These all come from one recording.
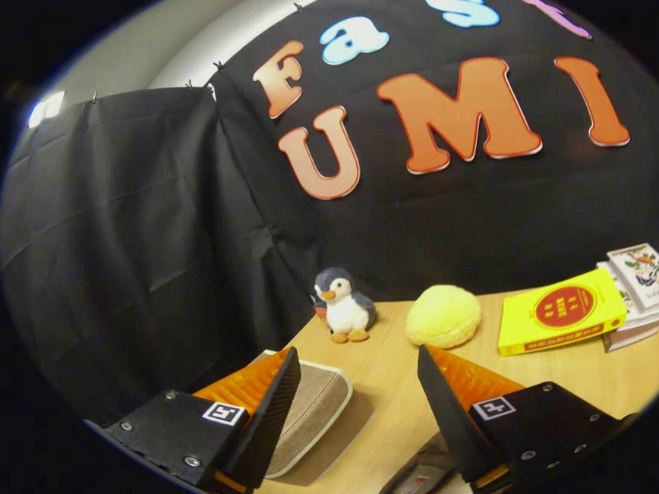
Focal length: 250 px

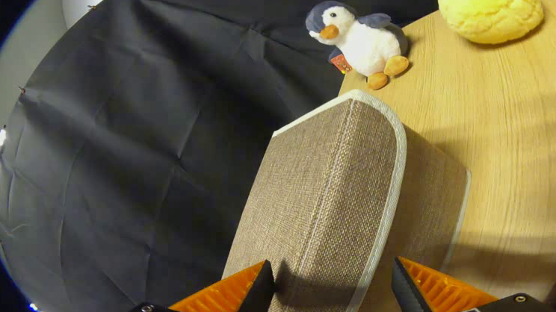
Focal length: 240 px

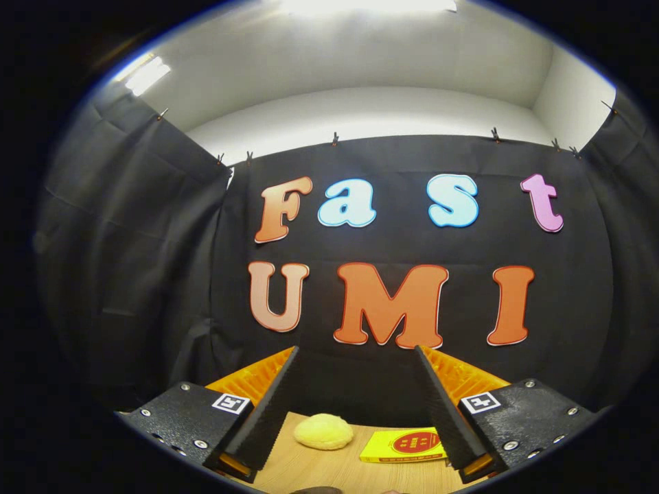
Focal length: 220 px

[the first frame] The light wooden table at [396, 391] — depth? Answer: Approximately 0.411 metres
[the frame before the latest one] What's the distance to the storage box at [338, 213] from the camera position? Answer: Approximately 0.135 metres
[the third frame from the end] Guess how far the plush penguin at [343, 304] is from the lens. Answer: Approximately 0.637 metres
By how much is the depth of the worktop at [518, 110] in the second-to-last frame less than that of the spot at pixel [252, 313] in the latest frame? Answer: 0.775 metres
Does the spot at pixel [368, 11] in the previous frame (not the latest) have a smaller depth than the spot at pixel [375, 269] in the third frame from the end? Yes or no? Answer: Yes
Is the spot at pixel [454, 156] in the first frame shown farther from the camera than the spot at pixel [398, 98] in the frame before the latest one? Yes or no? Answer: Yes
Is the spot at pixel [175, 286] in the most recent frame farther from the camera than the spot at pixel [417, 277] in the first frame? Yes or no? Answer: Yes
